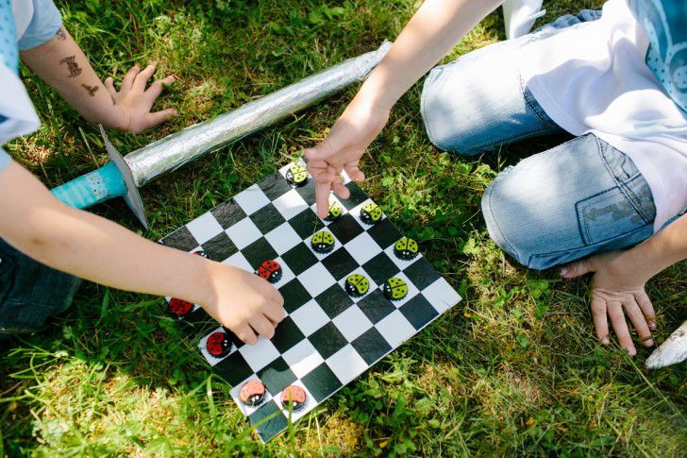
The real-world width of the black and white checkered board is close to 11.8 inches.
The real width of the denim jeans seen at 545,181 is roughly 11.5 inches.
